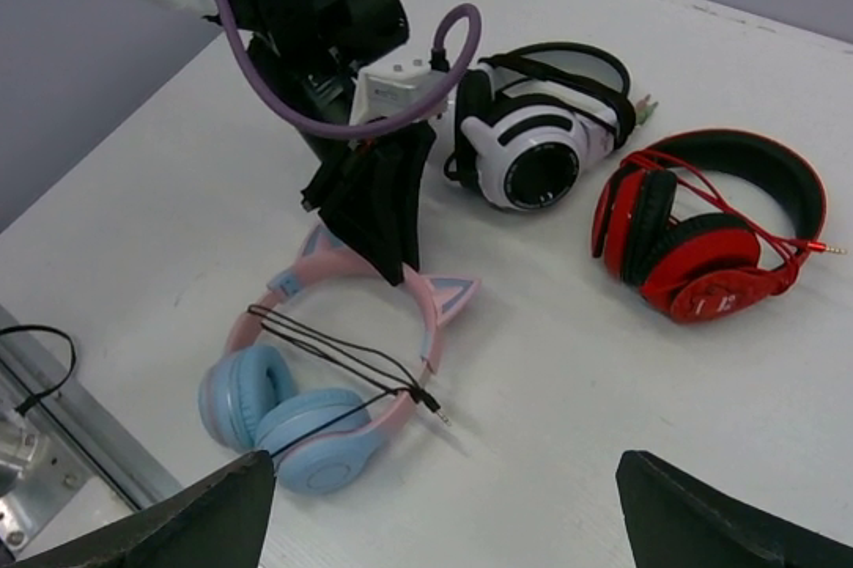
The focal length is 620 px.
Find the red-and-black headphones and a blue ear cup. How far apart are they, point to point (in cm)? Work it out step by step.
Red-and-black headphones: at (693, 265), depth: about 42.6 cm
Blue ear cup: at (249, 383), depth: about 46.2 cm
Gap across the image: about 32.9 cm
Depth gap = 46.2 - 42.6 = 3.6 cm
Straight-line distance = sqrt(gap across the image^2 + depth gap^2) = sqrt(32.9^2 + 3.6^2) = 33.1 cm
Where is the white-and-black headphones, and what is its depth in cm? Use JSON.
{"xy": [543, 110], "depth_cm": 48.5}
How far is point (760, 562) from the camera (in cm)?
8.2
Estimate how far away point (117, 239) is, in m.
0.644
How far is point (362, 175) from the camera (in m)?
0.452
